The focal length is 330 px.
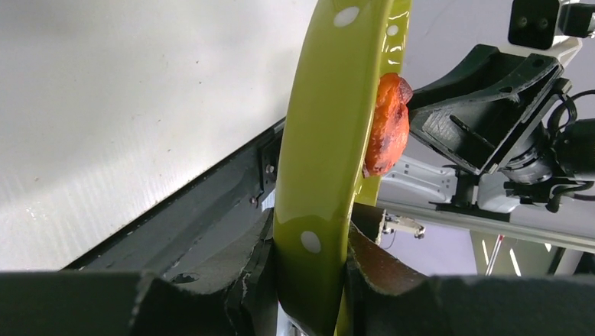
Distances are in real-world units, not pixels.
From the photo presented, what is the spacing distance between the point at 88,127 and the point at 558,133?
1.275 feet

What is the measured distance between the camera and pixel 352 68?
86 millimetres

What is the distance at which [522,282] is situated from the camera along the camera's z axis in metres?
0.032

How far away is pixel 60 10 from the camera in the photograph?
196 millimetres

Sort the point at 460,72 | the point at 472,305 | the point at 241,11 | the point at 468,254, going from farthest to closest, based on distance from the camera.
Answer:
the point at 468,254 > the point at 241,11 > the point at 460,72 > the point at 472,305

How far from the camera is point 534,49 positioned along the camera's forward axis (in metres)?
0.283

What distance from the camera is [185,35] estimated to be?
29.6 centimetres

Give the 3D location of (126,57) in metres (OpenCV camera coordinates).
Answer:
(-0.123, -0.080, 0.243)

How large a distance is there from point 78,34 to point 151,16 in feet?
0.211

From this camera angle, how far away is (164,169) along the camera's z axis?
29.7cm

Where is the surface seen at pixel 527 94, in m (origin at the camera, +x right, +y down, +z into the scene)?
(0.178, -0.057, 0.248)

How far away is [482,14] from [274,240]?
0.744m

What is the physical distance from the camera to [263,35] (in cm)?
42.9

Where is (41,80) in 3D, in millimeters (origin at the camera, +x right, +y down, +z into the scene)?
(-145, -50, 192)

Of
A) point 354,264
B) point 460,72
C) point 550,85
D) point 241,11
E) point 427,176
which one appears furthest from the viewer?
point 427,176

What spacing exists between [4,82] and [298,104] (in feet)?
0.574

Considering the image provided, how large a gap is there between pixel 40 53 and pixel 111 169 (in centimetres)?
8.7

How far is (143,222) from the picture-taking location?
11.28 inches

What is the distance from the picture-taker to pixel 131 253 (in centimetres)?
27.8

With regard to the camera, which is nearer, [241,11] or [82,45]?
[82,45]

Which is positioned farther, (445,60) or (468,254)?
(468,254)

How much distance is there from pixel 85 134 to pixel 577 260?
451.2cm

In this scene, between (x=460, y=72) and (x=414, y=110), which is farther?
(x=460, y=72)
